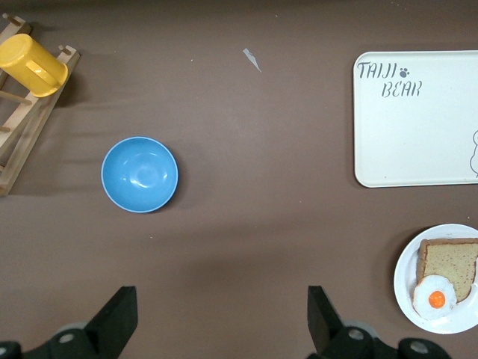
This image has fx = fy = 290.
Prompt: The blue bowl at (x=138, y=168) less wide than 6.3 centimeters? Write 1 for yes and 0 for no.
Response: 0

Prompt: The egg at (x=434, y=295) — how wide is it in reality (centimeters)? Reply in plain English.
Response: From the image, the width of the egg at (x=434, y=295) is estimated at 8.1 centimeters.

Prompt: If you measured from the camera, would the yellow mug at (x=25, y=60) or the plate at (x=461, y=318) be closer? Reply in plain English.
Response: Of the yellow mug at (x=25, y=60) and the plate at (x=461, y=318), the lower depth value goes to the yellow mug.

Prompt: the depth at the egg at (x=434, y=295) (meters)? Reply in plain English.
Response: Relative to the camera, the egg at (x=434, y=295) sits at a depth of 0.555 meters.

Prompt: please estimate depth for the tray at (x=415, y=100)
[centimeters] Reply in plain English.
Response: The tray at (x=415, y=100) lies at roughly 57.0 centimeters from the camera.

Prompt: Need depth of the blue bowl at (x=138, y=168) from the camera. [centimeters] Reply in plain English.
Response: Seen from the camera, the blue bowl at (x=138, y=168) lies at a depth of 54.4 centimeters.

